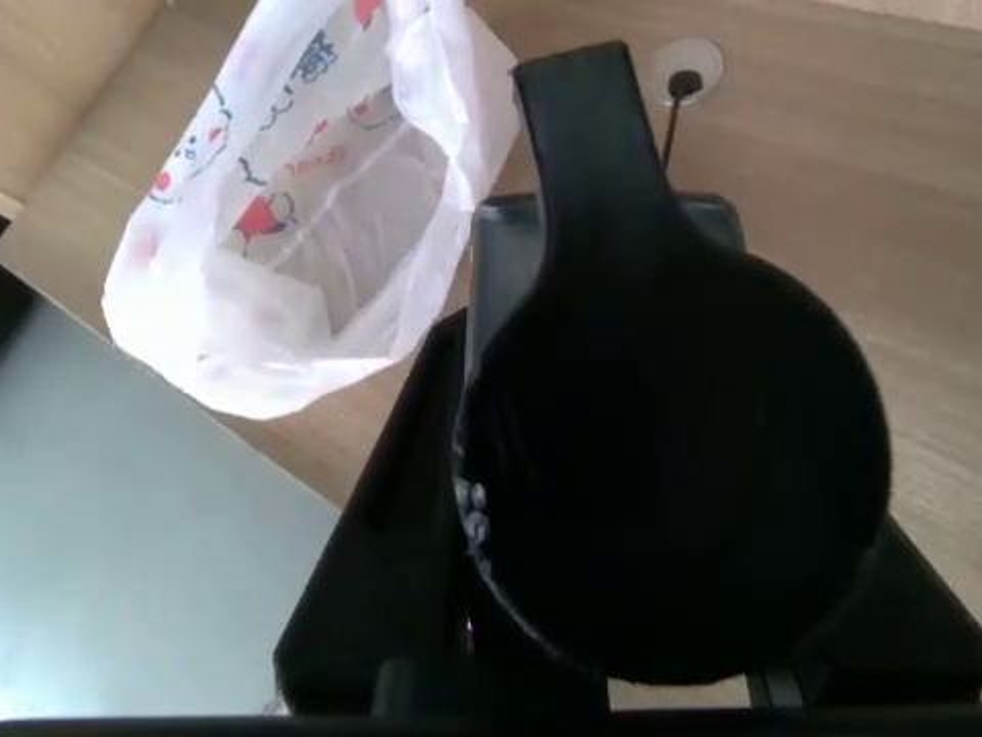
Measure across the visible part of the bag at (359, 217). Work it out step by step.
True size ≈ 18.2 cm
Endpoints: (193, 119), (454, 274)
Size in the image = √((454 - 193)² + (274 - 119)²) = 304 px
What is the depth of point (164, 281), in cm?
43.8
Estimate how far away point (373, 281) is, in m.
0.510
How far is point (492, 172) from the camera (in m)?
0.478
